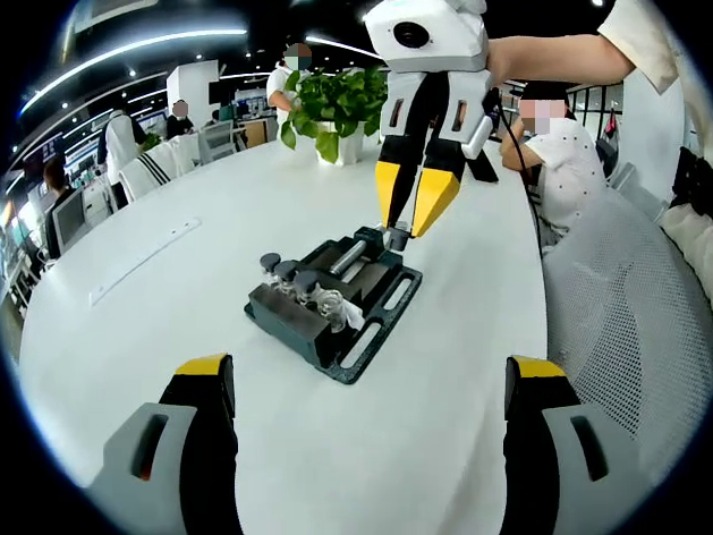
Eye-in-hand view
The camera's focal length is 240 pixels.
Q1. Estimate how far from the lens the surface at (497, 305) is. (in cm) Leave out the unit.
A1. 23.1

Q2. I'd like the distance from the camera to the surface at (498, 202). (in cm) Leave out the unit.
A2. 45.3

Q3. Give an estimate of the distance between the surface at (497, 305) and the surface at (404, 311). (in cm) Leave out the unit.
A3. 10.7

